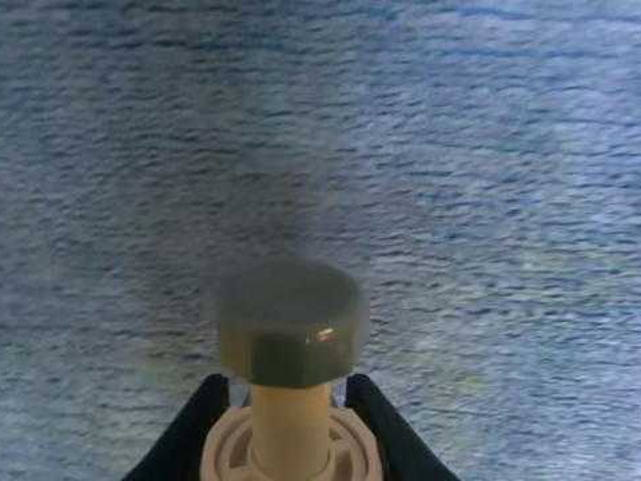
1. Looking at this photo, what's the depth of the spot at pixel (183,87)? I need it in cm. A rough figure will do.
10 centimetres
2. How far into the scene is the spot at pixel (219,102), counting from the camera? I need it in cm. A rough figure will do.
11 centimetres
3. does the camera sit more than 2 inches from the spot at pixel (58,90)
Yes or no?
yes
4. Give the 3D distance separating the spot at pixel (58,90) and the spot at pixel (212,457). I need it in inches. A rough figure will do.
4 inches
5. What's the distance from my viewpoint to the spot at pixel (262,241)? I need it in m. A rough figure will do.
0.12 metres
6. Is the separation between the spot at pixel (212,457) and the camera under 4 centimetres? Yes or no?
no
